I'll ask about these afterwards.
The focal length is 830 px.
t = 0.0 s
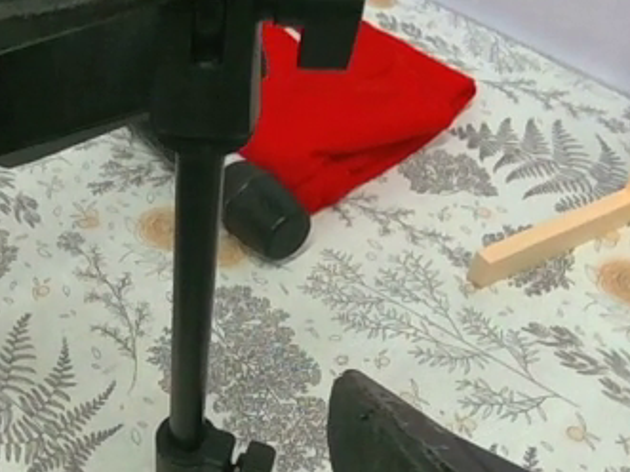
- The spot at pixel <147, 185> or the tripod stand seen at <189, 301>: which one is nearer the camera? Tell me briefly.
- Closer: the tripod stand seen at <189, 301>
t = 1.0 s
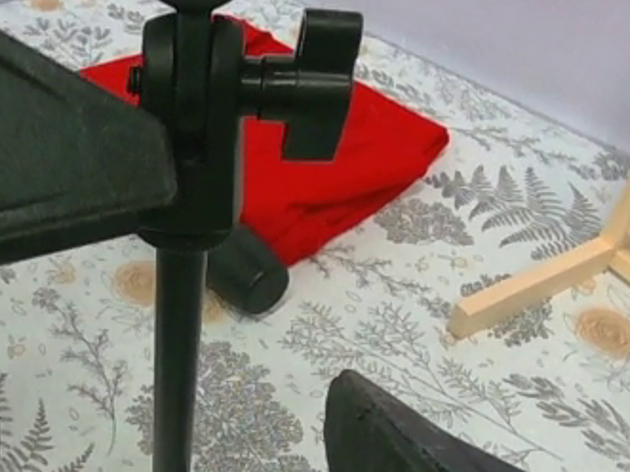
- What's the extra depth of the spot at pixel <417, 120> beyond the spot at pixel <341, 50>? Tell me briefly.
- 51.6 cm more distance.
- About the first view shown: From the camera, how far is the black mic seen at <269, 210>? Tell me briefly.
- 49.6 cm.
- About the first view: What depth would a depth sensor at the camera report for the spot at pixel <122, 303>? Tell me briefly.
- 48.0 cm from the camera.
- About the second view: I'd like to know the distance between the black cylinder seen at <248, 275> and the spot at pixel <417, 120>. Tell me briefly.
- Estimated: 23.1 cm.
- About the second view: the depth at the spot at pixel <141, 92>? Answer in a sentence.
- That's 13.6 cm.
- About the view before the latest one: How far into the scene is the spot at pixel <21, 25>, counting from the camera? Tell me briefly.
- Maybe 12.3 cm.
